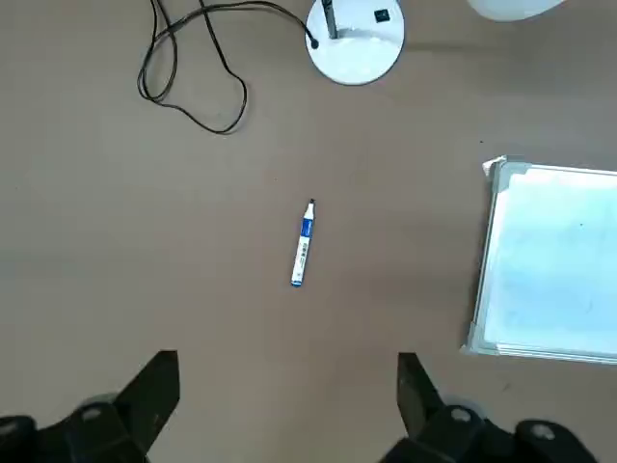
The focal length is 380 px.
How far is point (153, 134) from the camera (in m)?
0.57
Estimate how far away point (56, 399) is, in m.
0.63
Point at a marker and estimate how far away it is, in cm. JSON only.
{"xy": [309, 216], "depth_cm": 56.6}
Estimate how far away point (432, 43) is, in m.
0.53
